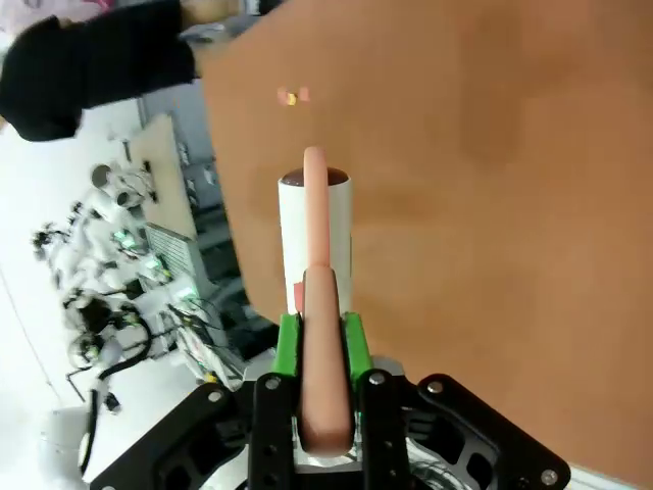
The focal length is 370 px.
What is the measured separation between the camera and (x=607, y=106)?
209 millimetres

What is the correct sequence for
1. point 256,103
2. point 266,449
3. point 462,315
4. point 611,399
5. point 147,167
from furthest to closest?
point 147,167 > point 256,103 > point 462,315 > point 611,399 > point 266,449

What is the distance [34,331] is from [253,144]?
4.57 m

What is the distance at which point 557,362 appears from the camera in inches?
12.11

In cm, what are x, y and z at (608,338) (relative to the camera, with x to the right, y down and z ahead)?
(25.3, 7.8, 25.8)

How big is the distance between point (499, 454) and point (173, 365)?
378.4cm

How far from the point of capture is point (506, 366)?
361mm

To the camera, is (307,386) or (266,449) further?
(307,386)

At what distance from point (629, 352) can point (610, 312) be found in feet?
0.14

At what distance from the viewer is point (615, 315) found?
249 millimetres

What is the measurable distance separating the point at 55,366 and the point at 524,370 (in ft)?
16.63

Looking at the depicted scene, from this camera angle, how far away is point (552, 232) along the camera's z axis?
28.3cm

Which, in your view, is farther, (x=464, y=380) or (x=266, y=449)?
(x=464, y=380)

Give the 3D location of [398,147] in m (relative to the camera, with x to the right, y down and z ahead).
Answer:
(0.078, -0.115, 0.393)

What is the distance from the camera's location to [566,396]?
30.5 cm

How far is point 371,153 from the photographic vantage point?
16.74 inches

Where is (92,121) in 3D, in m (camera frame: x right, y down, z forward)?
(-2.872, -1.587, 3.698)

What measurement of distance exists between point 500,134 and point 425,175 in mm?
98

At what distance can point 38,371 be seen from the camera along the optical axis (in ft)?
11.29

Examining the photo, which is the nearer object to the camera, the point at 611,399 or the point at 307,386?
the point at 307,386

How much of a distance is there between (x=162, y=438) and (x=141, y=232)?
3575 mm

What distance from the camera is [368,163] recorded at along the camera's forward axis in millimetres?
434

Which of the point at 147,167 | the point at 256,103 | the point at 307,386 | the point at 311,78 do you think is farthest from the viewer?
the point at 147,167
